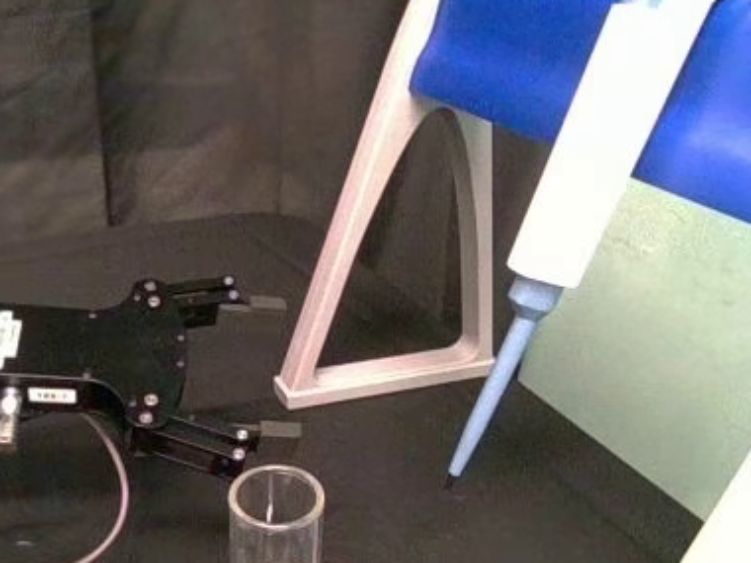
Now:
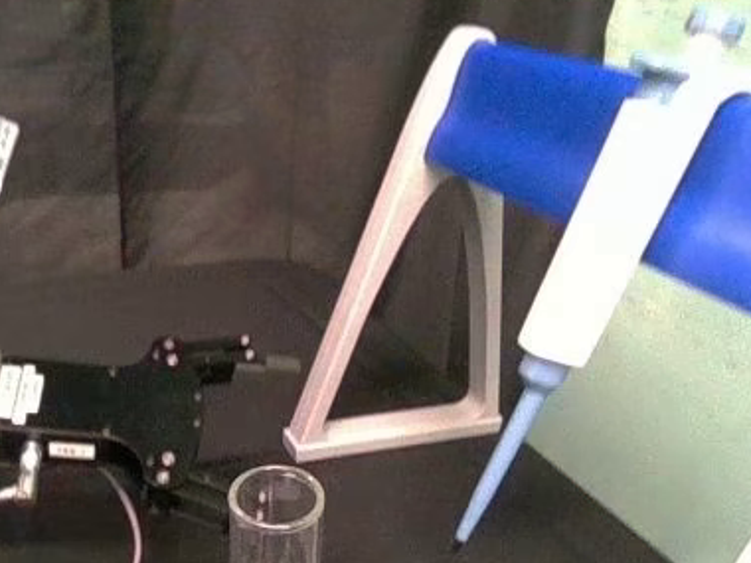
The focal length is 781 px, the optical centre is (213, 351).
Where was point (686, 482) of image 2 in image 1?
[683, 425]
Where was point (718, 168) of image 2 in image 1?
[712, 72]
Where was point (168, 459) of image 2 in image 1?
[152, 400]
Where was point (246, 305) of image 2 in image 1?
[234, 256]
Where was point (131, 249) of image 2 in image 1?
[117, 207]
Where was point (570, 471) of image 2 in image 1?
[566, 418]
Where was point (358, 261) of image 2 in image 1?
[344, 199]
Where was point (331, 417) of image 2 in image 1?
[321, 364]
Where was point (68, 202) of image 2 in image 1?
[49, 159]
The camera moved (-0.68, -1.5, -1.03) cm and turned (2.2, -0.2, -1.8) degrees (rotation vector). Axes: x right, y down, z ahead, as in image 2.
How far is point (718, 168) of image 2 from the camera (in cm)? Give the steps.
Match in image 1: (712, 72)
Lens distortion: small
Corrected for the turn = (712, 72) rotated by (-2.2, 0.2, 1.8) degrees = (718, 120)
Shift in y = 120 − 168 = -48 px
Pixels from centre = 120 − 351 = -231 px
Depth = (focal length × move down − pixels from centre × move ahead) / shift = (781 × (-1.5) − (-231) × (-1.03)) / (-48) = (-1171.5 − 237.93) / (-48) = -1409.43 / (-48) = 29.4 cm
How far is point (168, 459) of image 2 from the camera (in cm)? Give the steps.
Match in image 1: (152, 400)
Lens distortion: small
Corrected for the turn = (152, 400) rotated by (-2.2, 0.2, 1.8) degrees = (153, 428)
Shift in y = 428 − 459 = -31 px
Pixels from centre = 428 − 351 = 77 px
Depth = (focal length × move down − pixels from centre × move ahead) / shift = (781 × (-1.5) − 77 × (-1.03)) / (-31) = (-1171.5 − (-79.31)) / (-31) = -1092.19 / (-31) = 35.2 cm
